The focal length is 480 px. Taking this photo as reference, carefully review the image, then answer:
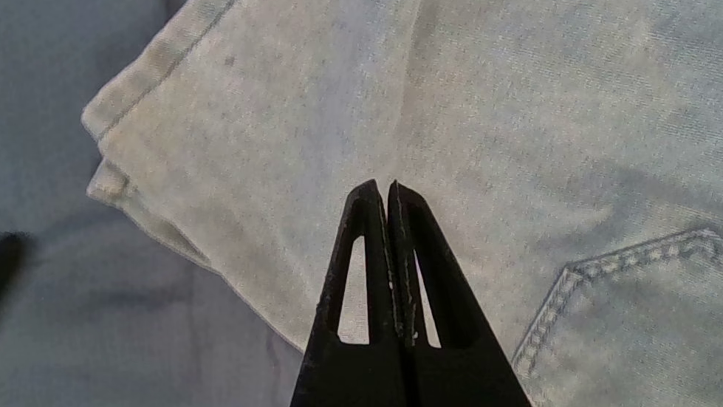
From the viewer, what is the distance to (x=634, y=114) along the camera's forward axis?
0.737 feet

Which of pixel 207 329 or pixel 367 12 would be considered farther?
pixel 207 329

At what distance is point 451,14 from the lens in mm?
220

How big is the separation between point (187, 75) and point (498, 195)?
6.57 inches

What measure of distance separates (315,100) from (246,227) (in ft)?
0.245

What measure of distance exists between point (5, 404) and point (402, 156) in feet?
1.077

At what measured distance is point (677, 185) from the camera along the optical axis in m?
0.230

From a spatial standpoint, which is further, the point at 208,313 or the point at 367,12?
the point at 208,313

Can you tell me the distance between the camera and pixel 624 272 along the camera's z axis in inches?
9.72

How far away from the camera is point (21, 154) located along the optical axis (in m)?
0.257

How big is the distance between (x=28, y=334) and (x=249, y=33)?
24.4cm

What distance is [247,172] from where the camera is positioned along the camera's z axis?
241 mm

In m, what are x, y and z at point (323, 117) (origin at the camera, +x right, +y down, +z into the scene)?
(-0.019, -0.042, 0.235)

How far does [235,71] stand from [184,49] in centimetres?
2.7

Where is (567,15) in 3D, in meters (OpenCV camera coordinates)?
(0.092, -0.084, 0.215)

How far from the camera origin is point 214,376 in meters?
0.308

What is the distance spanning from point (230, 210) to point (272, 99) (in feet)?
0.200

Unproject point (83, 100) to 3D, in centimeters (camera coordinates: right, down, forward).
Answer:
(-15.0, -5.5, 24.8)

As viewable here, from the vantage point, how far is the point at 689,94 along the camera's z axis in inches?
8.57

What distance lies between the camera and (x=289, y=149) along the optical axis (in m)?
0.239

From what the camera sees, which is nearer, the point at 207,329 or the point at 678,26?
the point at 678,26
